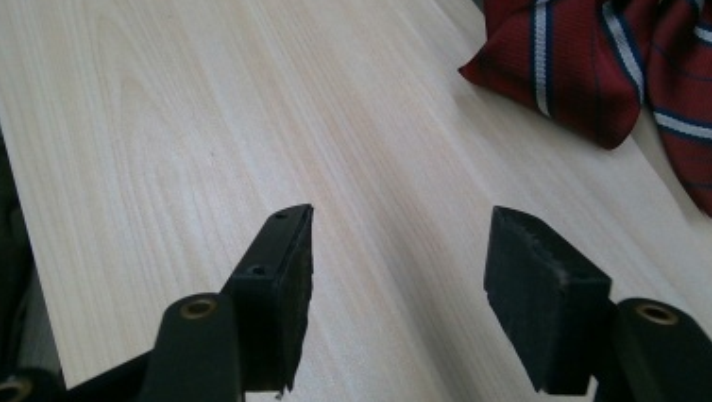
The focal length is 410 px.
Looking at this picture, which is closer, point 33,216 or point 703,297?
point 703,297

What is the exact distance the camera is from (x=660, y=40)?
145 millimetres

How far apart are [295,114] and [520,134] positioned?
0.314 feet

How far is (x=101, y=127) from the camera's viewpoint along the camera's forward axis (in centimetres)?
19.9

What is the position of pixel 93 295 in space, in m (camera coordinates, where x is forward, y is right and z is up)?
(0.179, -0.114, -0.041)

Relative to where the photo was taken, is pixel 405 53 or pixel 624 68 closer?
pixel 624 68

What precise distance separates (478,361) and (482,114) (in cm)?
9.7

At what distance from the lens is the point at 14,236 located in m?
0.26

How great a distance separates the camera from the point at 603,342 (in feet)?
0.23

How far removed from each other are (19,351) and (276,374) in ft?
0.87

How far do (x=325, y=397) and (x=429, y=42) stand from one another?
15.3 cm

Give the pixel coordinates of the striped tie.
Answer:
[612, 55]

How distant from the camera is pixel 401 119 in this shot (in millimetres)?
175

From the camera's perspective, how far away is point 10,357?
0.810 feet

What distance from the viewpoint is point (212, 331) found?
0.06 m

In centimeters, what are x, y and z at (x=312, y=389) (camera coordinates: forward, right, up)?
(15.4, -1.6, -7.1)

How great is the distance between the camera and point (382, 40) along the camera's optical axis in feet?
0.61

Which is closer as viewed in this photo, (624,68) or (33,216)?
(624,68)
